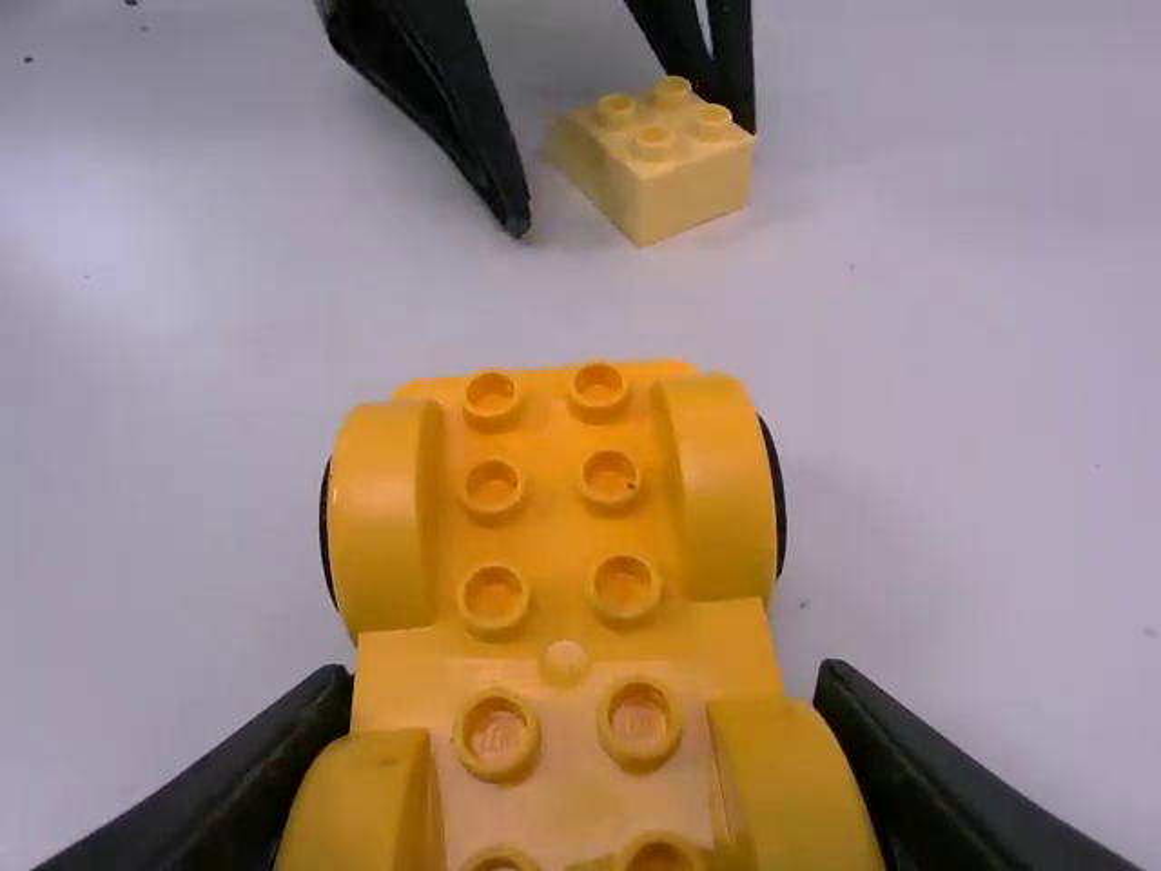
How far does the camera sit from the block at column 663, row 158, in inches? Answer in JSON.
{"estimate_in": 6.3}
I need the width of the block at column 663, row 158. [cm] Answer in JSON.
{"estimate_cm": 4.0}
